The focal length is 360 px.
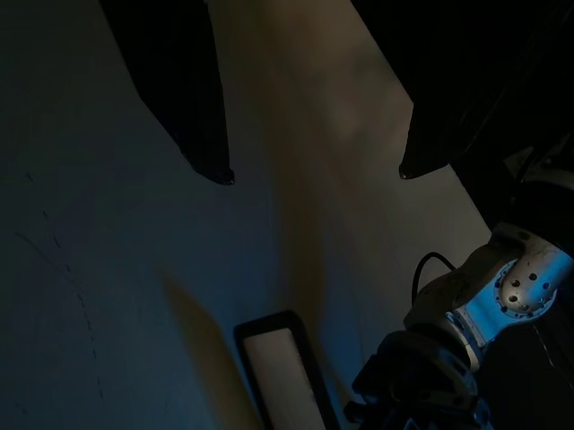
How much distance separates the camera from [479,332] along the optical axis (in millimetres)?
234

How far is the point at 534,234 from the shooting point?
0.240 m

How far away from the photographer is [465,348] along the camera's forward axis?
229 millimetres

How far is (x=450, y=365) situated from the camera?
21.6cm

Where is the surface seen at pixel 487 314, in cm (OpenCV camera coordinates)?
(13.5, 6.4, 23.8)

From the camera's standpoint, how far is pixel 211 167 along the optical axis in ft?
0.317

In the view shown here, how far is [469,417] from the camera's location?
0.193 metres

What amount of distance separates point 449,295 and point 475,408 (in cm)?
7.6

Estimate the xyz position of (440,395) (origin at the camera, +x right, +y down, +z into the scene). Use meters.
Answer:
(0.090, 0.102, 0.206)

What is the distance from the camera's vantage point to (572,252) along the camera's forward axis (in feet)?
0.747

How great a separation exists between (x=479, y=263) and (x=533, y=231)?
0.041m

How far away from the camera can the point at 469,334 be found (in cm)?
23.3

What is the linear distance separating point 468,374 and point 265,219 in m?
0.228

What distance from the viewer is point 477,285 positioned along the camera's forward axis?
242 mm

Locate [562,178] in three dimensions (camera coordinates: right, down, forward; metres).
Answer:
(0.186, -0.029, 0.237)

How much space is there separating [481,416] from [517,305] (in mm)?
79

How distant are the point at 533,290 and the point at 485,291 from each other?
0.029 meters
